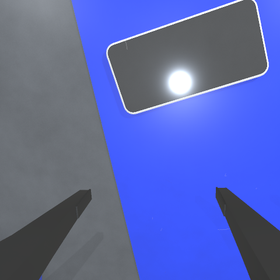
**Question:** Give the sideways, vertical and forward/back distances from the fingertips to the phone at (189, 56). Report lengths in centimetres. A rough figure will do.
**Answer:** 3 to the right, 9 up, 10 forward

